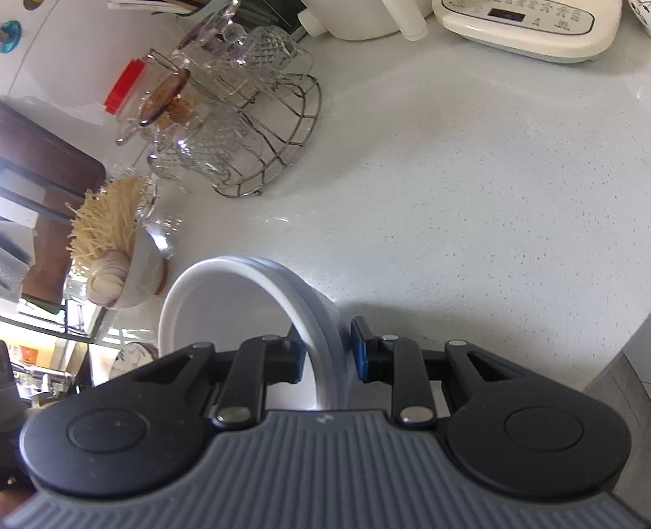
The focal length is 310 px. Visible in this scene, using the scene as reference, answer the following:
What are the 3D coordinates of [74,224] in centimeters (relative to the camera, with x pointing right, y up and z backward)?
(-34.1, 5.0, -31.9)

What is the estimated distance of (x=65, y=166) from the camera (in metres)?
0.348

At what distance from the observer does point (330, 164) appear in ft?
0.833

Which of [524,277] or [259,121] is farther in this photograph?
[259,121]

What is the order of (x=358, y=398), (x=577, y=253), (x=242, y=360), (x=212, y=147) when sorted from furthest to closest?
(x=212, y=147)
(x=358, y=398)
(x=577, y=253)
(x=242, y=360)

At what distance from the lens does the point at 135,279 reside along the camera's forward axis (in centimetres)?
30.3

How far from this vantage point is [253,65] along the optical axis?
0.241 meters

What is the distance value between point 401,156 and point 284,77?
0.180 metres

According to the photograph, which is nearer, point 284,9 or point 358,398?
point 358,398

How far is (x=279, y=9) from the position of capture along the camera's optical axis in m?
0.306

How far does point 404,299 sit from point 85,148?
1.835ft

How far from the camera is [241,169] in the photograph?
31.2 centimetres

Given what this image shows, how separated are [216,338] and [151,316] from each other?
0.257 m

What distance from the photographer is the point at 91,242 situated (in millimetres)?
313

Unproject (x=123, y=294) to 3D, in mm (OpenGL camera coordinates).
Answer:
(-229, -37, -299)

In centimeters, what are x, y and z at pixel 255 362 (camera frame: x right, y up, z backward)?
(-1.9, -2.7, -8.1)

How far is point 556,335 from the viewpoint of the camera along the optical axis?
5.19 inches

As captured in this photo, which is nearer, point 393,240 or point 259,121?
point 393,240

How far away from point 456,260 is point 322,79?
0.799 ft

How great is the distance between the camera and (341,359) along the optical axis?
118 millimetres

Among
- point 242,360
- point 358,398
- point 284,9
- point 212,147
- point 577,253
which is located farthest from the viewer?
point 284,9

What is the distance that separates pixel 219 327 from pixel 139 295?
0.694 ft

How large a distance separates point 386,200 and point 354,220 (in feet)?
0.093
